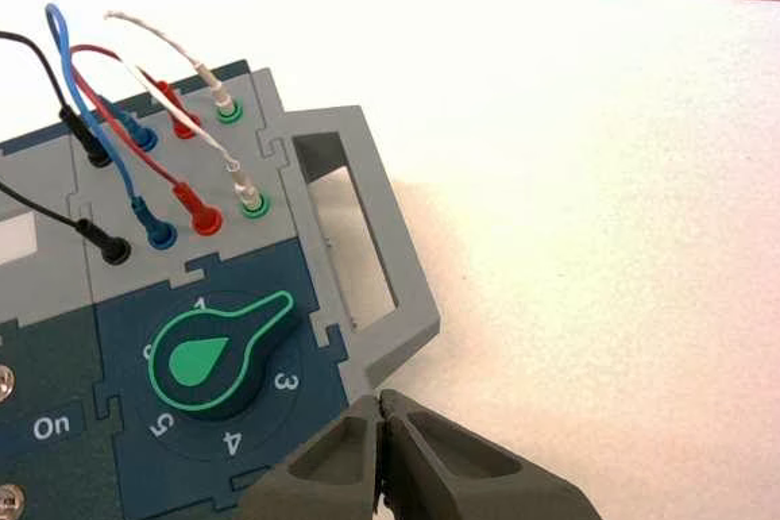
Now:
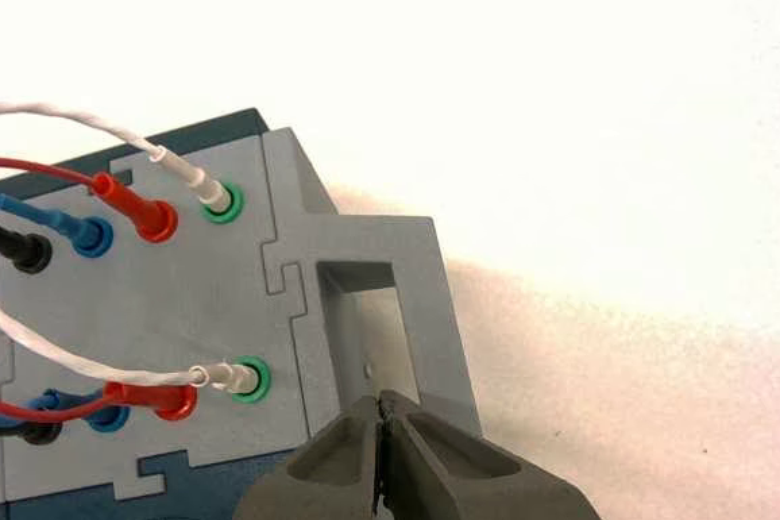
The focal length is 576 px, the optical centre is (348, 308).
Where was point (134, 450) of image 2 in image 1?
[181, 257]
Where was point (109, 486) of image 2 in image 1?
[166, 282]
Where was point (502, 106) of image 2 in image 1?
[407, 79]
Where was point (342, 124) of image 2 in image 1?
[297, 100]
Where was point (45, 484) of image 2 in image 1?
[120, 288]
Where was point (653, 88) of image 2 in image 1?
[505, 60]
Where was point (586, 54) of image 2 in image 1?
[460, 43]
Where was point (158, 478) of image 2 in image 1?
[200, 271]
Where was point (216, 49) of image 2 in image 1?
[202, 59]
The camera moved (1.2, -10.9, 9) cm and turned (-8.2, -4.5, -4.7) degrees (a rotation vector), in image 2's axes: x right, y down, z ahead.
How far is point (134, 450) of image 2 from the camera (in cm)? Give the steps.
Same point in image 1: (181, 257)
Lens distortion: small
Corrected for the turn = (181, 257) rotated by (8.2, 4.5, 4.7) degrees = (234, 162)
Parallax in y = 162 - 450 = -288 px
Pixels from centre = 162 - 308 = -146 px
Depth = (focal length * move down - pixels from centre * move ahead) / parallax = (576 * (-10.9) - (-146) * 9) / (-288) = (-6278.4 - (-1314)) / (-288) = -4964.4 / (-288) = 17.2 cm
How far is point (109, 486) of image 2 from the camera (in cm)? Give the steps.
Same point in image 1: (166, 282)
Lens distortion: small
Corrected for the turn = (166, 282) rotated by (8.2, 4.5, 4.7) degrees = (218, 187)
Parallax in y = 187 - 486 = -299 px
Pixels from centre = 187 - 308 = -121 px
Depth = (focal length * move down - pixels from centre * move ahead) / parallax = (576 * (-10.9) - (-121) * 9) / (-299) = (-6278.4 - (-1089)) / (-299) = -5189.4 / (-299) = 17.4 cm
